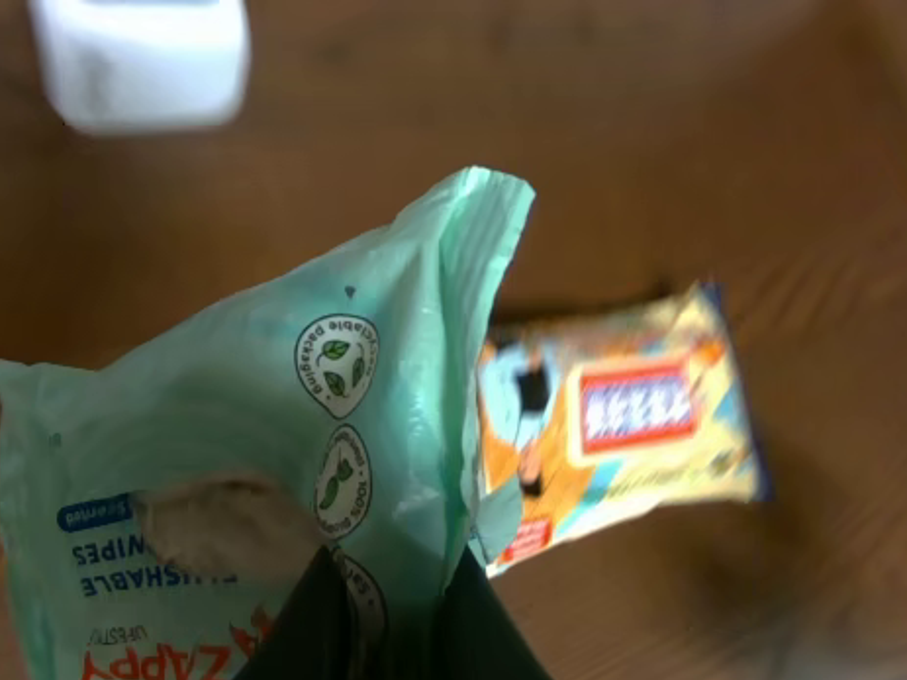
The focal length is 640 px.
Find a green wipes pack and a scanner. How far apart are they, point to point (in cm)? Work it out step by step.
Green wipes pack: pixel (259, 471), depth: about 10.7 cm
Scanner: pixel (138, 59), depth: about 27.1 cm
Gap across the image: about 16.8 cm
Depth gap = 27.1 - 10.7 = 16.4 cm
Distance = sqrt(gap across the image^2 + depth gap^2) = sqrt(16.8^2 + 16.4^2) = 23.5 cm
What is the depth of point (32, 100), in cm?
30.0
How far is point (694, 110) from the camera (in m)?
0.511
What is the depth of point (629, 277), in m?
0.423
